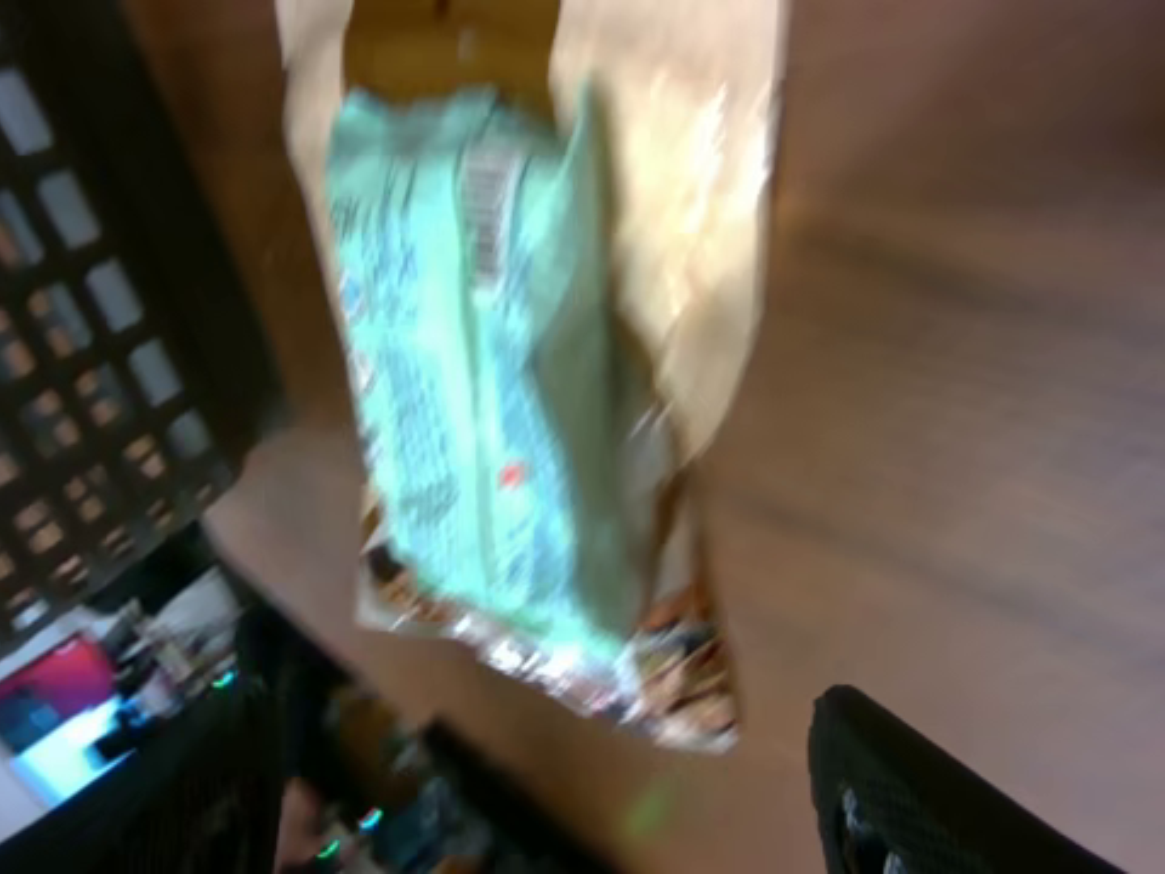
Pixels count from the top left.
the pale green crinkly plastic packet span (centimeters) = 11.8
